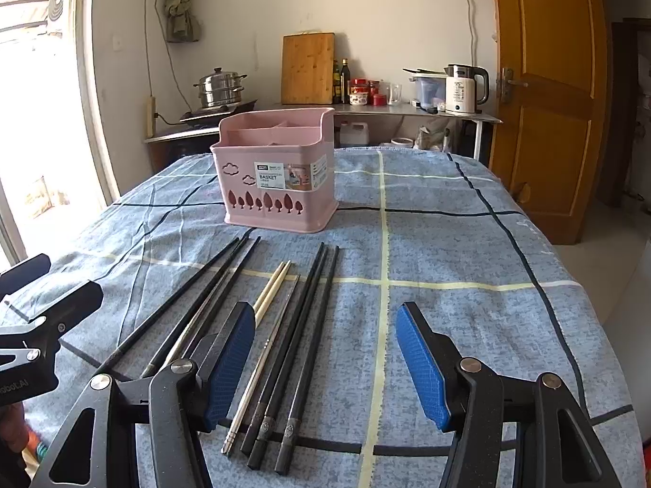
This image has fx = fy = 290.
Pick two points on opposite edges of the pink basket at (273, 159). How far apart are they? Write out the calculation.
Physical span ≈ 14.8 cm
Edges: (217, 173), (332, 169)
Apparent span = √((332 - 217)² + (173 - 169)²) = 115 px
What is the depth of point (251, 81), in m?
1.59
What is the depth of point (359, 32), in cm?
135.1
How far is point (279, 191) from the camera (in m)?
0.34
